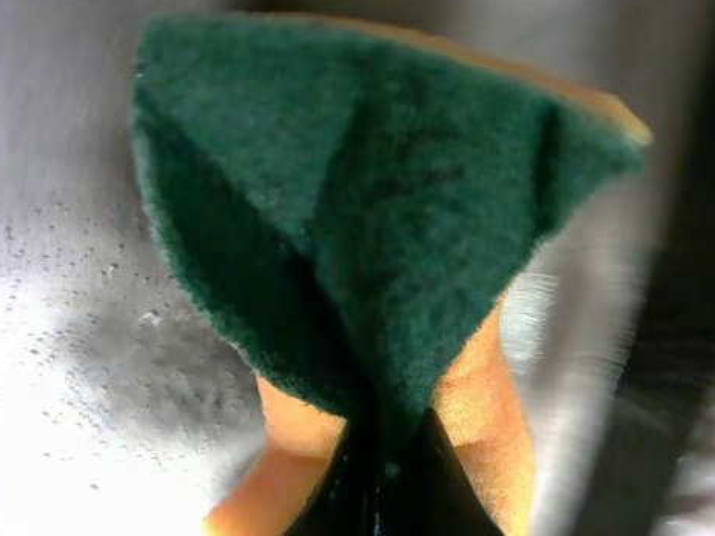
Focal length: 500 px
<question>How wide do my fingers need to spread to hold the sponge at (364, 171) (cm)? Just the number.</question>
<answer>8.0</answer>
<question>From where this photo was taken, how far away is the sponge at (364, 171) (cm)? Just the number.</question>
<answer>9.4</answer>
